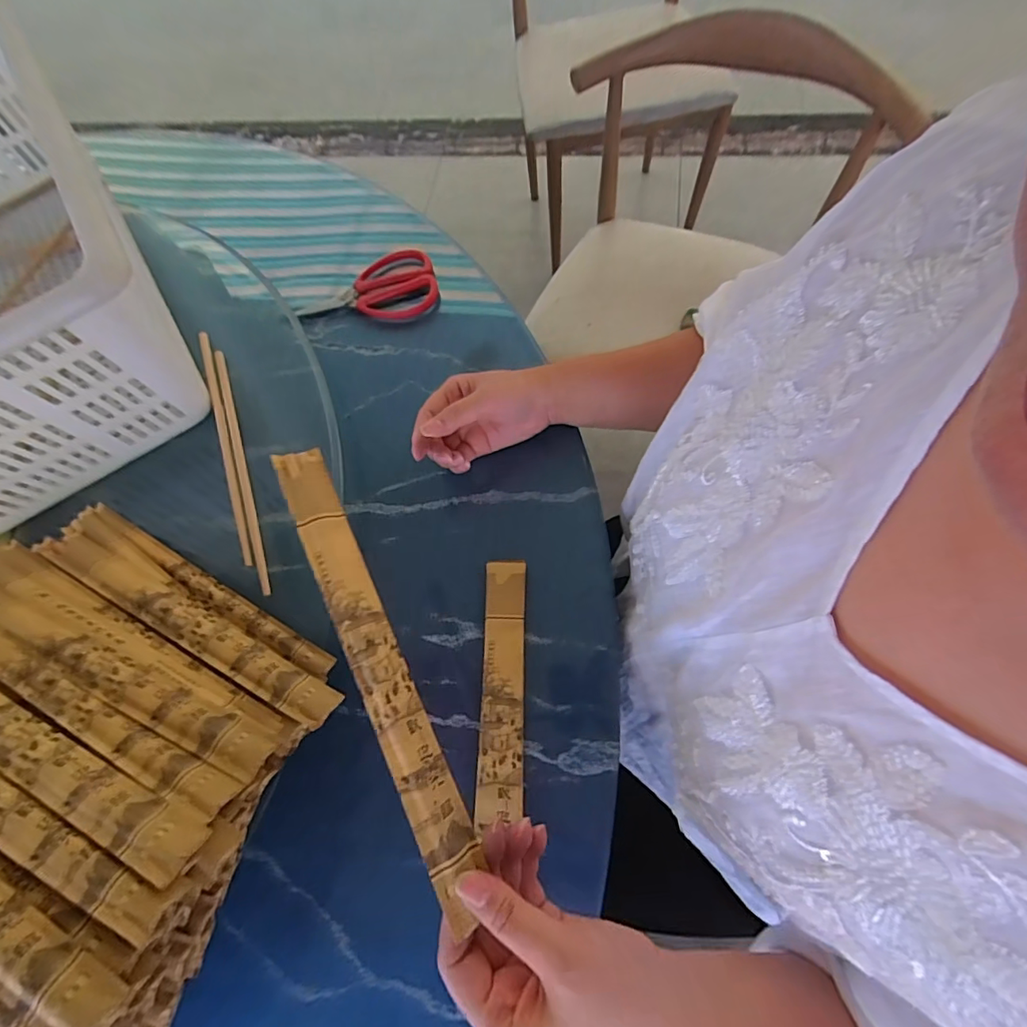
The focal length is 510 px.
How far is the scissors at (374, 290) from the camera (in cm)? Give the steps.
Edge pixels: (298, 317), (426, 253)
Physical size parallel to the image plane ~ 15.3 cm
Apparent size = sqrt((426 - 298)**2 + (317 - 253)**2) = 143 px
Depth = focal length * physical size / apparent size = 510 * 15.3 / 143 = 54.6 cm
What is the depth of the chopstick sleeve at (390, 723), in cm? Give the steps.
Edge pixels: (297, 452), (477, 925)
Physical size parallel to the image plane ~ 27.4 cm
Apparent size = sqrt((477 - 297)**2 + (925 - 452)**2) = 506 px
Depth = focal length * physical size / apparent size = 510 * 27.4 / 506 = 27.6 cm
